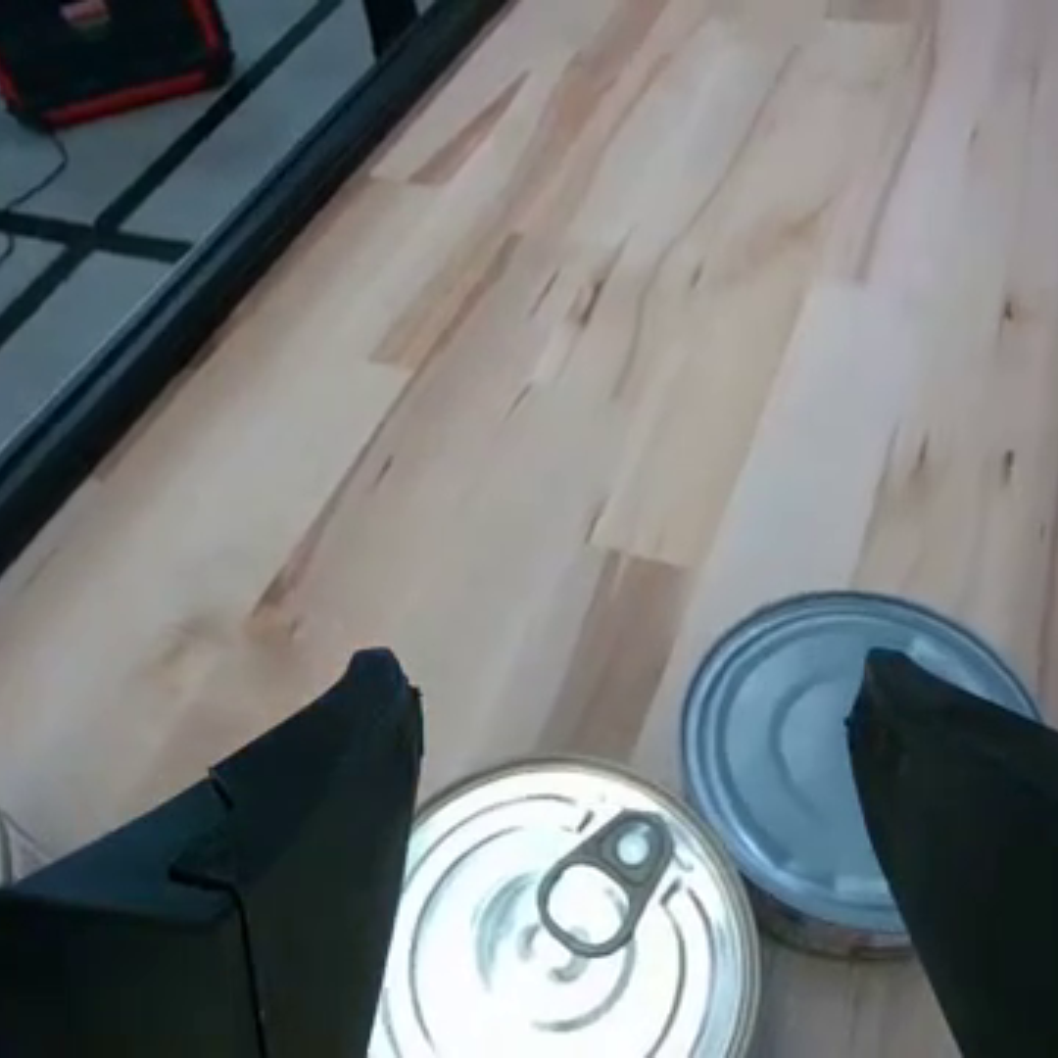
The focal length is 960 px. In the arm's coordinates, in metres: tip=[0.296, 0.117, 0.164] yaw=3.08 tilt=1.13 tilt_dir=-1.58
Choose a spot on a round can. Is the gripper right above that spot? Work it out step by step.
Round can: pixel (571, 930)
Where the gripper would land: (666, 1018)
Gap right in the image ≈ -0.018 m
Gap up in the image ≈ 0.018 m
Image right, in the arm's axes = (cos(yaw), sin(yaw)) = (cos(3.08), sin(3.08)) = (-0.998, 0.062)
Image up, in the arm's axes = (-sin(yaw), cos(yaw)) = (-0.062, -0.998)
Move = gap right × image right + gap up × image up = -0.018 × (-0.998, 0.062) + 0.018 × (-0.062, -0.998) = (0.017, -0.019) m
New position = tip + move = (0.296, 0.117) + (0.017, -0.019) = (0.313, 0.098) m
Distance to move = √(0.017² + (-0.019)²) = 0.025 m
Lined up (within 0.02 m)? 0.025 ≥ 0.02, so no
